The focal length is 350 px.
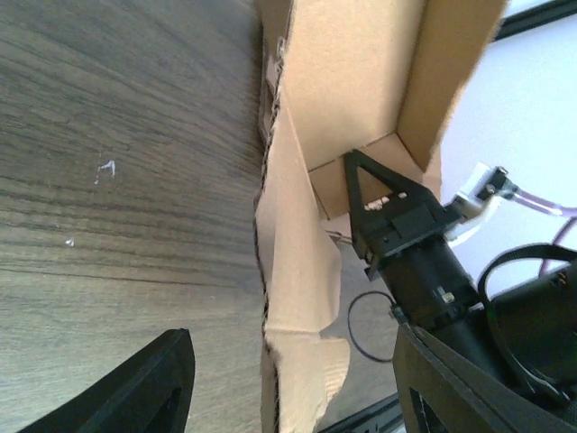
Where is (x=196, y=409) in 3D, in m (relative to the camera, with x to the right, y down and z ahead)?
(-0.084, 0.167, 0.308)

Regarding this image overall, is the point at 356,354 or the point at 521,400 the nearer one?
the point at 521,400

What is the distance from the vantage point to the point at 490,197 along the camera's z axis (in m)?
0.265

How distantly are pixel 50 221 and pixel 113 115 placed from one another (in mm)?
94

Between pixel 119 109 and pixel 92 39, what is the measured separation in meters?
0.053

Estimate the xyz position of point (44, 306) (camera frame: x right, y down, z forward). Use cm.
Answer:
(-15.9, 5.6, 22.5)

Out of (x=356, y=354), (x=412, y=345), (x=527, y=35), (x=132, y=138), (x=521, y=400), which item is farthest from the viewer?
(x=527, y=35)

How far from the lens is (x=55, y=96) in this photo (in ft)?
0.789

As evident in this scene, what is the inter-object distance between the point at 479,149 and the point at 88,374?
783mm

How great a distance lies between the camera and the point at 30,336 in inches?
8.55

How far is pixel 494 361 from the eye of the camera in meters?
0.220

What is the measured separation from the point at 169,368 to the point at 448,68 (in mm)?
208

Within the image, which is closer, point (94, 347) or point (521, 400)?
point (521, 400)

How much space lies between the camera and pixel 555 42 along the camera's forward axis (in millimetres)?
692

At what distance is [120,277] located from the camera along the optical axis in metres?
0.266

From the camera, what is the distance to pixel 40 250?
0.740ft

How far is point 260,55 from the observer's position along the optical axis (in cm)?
42.2

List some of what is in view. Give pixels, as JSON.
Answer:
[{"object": "box", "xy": [302, 279]}]
